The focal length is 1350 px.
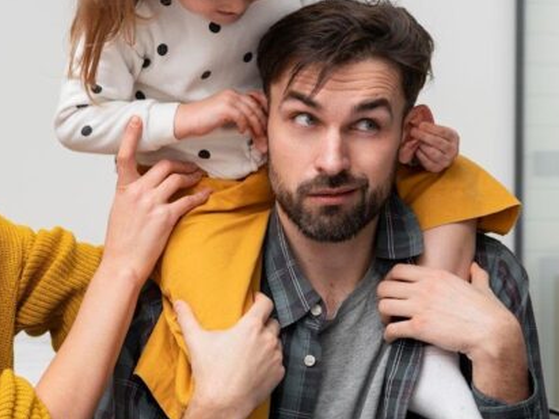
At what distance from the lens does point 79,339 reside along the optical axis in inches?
63.2

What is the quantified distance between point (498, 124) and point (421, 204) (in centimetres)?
292

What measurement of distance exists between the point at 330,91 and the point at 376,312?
12.3 inches

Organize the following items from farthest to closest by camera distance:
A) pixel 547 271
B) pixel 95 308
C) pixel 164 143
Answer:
1. pixel 547 271
2. pixel 164 143
3. pixel 95 308

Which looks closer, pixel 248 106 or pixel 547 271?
pixel 248 106

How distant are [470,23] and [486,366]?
10.5 feet

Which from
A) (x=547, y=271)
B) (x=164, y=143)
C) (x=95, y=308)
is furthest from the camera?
(x=547, y=271)

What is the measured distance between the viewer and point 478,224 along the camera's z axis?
6.42 feet

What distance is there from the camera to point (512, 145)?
4.79 meters

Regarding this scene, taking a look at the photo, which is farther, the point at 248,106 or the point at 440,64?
the point at 440,64

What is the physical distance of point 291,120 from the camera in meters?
1.83

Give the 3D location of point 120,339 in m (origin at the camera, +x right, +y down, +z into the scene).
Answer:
(-0.19, 0.16, 1.63)

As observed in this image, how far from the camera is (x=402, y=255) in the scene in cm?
187

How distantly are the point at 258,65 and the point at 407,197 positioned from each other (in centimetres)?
29

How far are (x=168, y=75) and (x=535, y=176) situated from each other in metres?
2.81

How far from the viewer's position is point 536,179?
4.59 meters

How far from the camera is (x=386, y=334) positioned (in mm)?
1785

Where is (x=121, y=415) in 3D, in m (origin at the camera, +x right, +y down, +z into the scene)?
(-0.21, 0.27, 1.77)

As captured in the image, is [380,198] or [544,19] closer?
[380,198]

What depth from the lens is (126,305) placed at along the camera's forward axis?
5.41 ft

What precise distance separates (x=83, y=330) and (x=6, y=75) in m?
2.94

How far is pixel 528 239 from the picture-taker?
466 cm

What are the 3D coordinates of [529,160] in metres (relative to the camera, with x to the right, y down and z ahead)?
(0.84, -0.17, 4.66)
